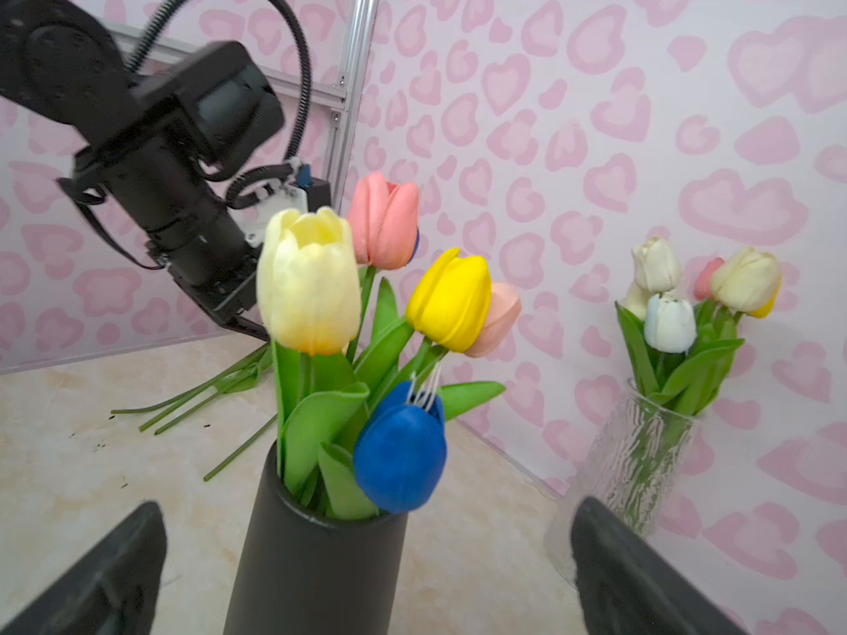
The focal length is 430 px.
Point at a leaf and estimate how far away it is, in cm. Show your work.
Pixel: (325, 411)
Opposite edges: (291, 414), (330, 441)
Apparent span = sqrt((330 - 291)^2 + (441 - 414)^2) = 47 px
Real span: about 1.8 cm
Depth = focal length * real span / apparent span = 430 * 1.8 / 47 = 16.5 cm
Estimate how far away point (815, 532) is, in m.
0.41
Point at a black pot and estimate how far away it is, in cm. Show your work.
Pixel: (312, 599)
Opposite edges: (242, 552), (395, 583)
Apparent span = sqrt((395 - 242)^2 + (583 - 552)^2) = 156 px
Real span: about 7.3 cm
Depth = focal length * real span / apparent span = 430 * 7.3 / 156 = 20.1 cm
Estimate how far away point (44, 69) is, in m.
0.22
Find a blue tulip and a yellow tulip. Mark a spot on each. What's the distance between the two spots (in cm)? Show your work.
Blue tulip: pixel (401, 443), depth: about 14.3 cm
Yellow tulip: pixel (307, 264), depth: about 12.4 cm
Offset in the image plane: about 6.2 cm
Depth offset = 14.3 - 12.4 = 1.9 cm
Distance = sqrt(offset in the image plane^2 + depth offset^2) = sqrt(6.2^2 + 1.9^2) = 6.5 cm
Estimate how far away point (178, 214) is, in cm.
29.4
